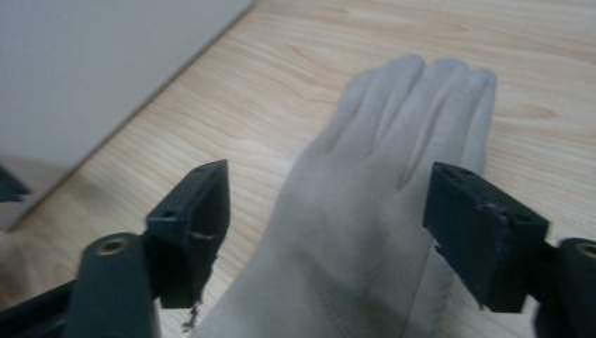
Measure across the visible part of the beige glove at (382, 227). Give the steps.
Actual span ≈ 8.9 cm
Edge pixels: (291, 173), (445, 265)
Apparent span = √((445 − 291)² + (265 − 173)²) = 179 px
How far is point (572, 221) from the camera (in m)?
0.140
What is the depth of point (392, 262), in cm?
12.4
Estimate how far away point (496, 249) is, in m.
0.067
